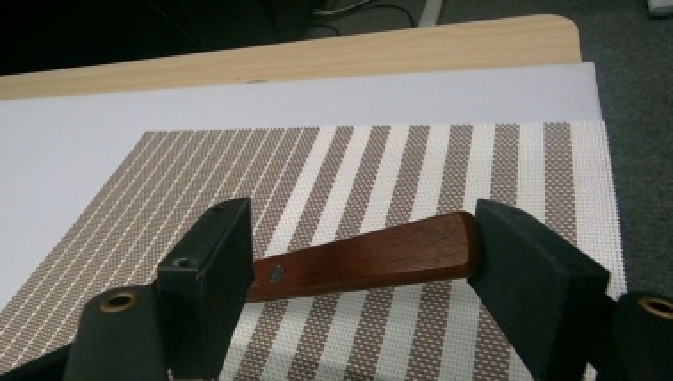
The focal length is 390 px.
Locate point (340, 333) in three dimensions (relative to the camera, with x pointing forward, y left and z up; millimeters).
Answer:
(162, -2, -60)

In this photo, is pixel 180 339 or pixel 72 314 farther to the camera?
pixel 72 314

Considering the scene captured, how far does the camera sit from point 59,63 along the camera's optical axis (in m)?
1.234

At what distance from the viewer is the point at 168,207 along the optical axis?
23.9 centimetres

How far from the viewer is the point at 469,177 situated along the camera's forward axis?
198 mm

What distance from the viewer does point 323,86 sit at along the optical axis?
282 millimetres

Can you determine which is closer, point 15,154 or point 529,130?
point 529,130

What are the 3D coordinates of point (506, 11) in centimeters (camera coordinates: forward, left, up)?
(158.3, -68.4, 72.0)

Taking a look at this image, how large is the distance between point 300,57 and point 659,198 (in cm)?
105.4

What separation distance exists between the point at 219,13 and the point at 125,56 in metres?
0.408

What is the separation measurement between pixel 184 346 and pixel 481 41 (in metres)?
0.309

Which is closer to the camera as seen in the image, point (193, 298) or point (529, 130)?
point (193, 298)

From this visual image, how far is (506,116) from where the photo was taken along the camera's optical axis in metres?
0.218

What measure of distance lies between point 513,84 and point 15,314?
320 millimetres

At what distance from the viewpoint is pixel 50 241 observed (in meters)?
0.247

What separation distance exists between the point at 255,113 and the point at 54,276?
0.165m

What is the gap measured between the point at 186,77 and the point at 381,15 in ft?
5.009

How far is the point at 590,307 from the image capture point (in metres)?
0.067

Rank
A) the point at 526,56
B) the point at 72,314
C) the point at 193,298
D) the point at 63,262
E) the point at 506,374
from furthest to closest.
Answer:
the point at 526,56 → the point at 63,262 → the point at 72,314 → the point at 506,374 → the point at 193,298

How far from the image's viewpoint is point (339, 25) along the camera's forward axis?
1.758 metres

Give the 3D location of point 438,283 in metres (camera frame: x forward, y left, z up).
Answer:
(0.166, -0.043, -0.040)

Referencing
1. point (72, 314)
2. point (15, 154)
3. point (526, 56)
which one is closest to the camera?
point (72, 314)

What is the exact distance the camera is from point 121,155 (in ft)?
0.954
